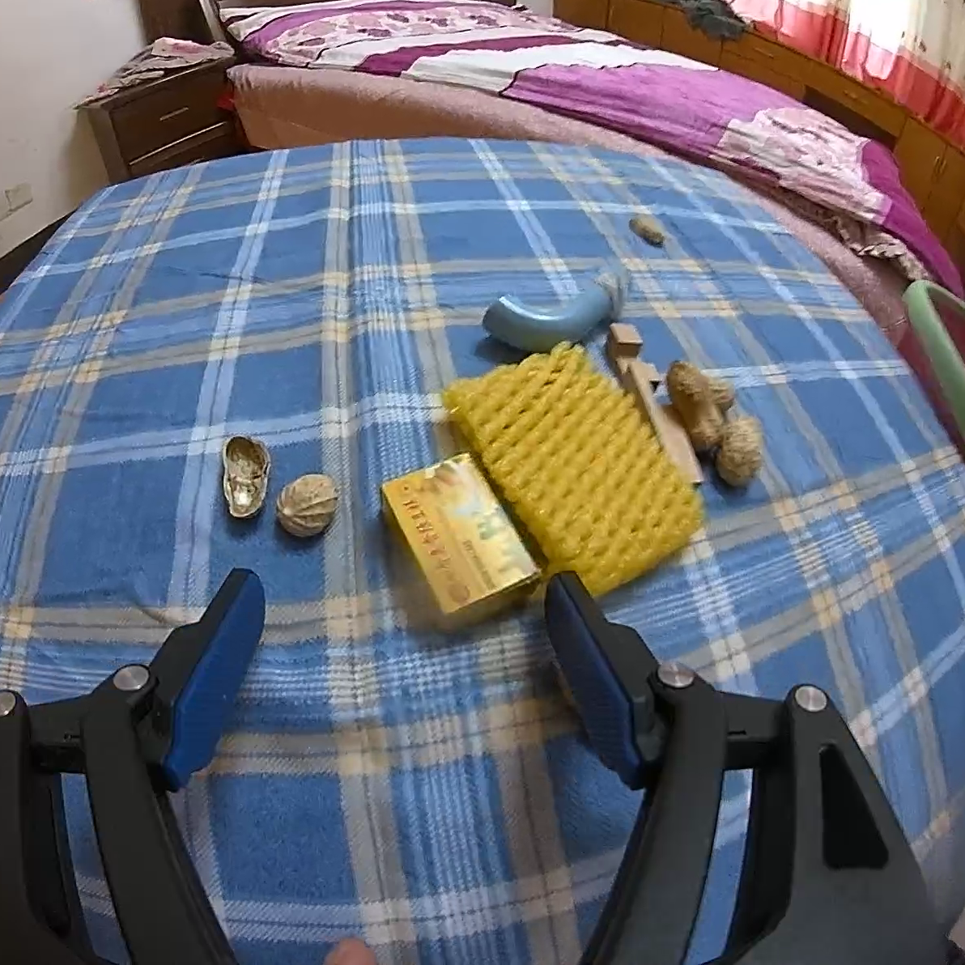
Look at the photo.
Of the two upright gridlines in a rule-of-thirds overlay, which one, left or right, is more distant from the walnut?
A. right B. left
-> A
If the walnut were pushed directly away from the centre of the photo, which way would it move in the image, left or right?
A. left B. right
-> A
